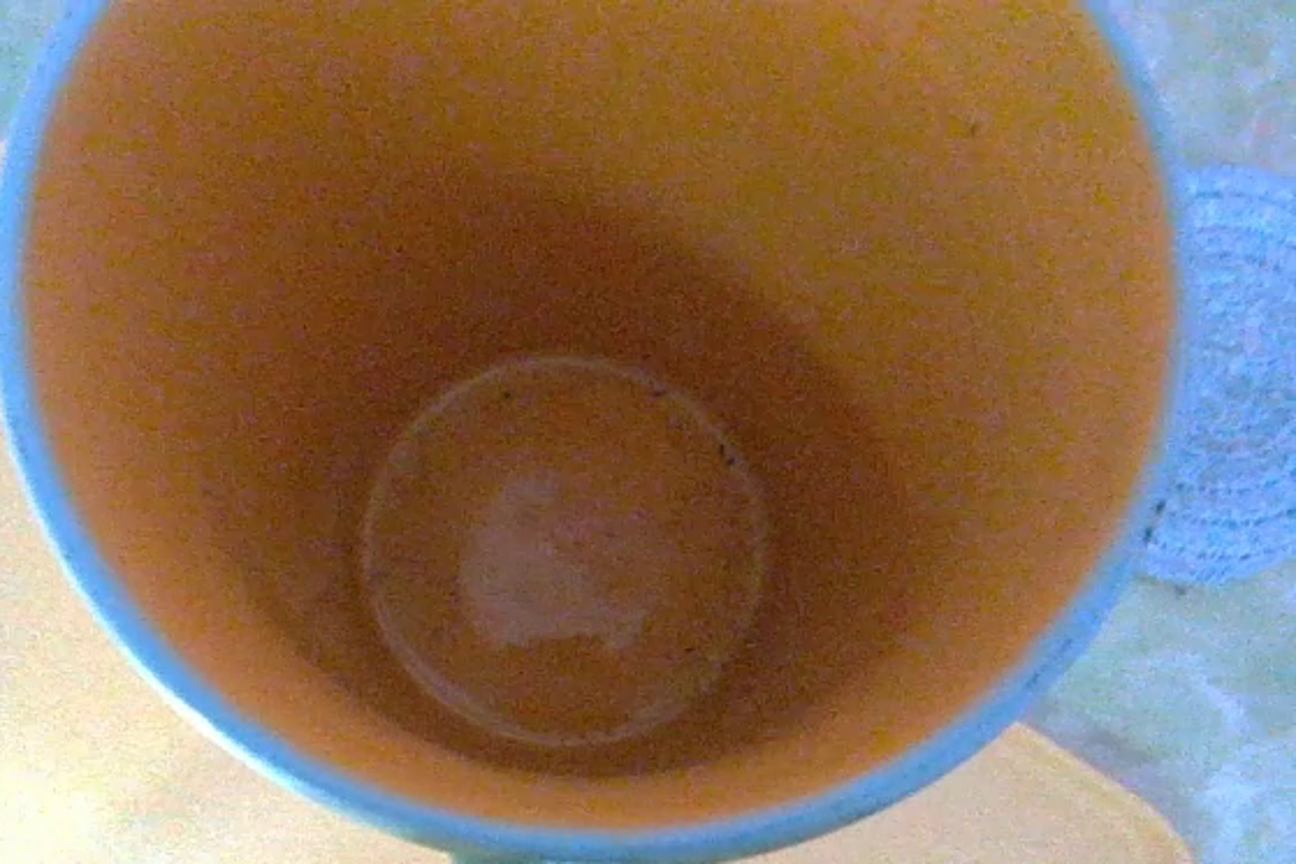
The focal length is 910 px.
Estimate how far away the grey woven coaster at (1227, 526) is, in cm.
23.6
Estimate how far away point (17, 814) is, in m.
0.243
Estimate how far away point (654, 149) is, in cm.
9.5
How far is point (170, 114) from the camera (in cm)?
7.1
